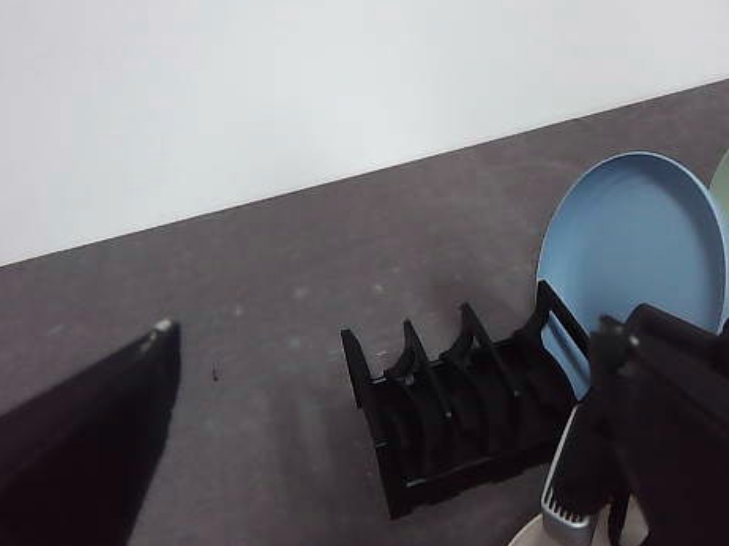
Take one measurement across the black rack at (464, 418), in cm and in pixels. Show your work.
Actual size ≈ 12.7 cm
Edge pixels: (460, 325), (499, 480)
Apparent size = √((499 − 460)² + (480 − 325)²) = 160 px
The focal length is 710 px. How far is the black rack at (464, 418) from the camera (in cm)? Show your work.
Distance = focal length × actual size / apparent size = 710 × 12.7 / 160 = 56.4 cm
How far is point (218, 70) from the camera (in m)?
0.811
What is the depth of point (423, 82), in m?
0.880
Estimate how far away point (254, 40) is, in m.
0.804
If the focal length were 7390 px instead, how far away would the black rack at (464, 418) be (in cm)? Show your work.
Distance = focal length × actual size / apparent size = 7390 × 12.7 / 160 = 586.6 cm
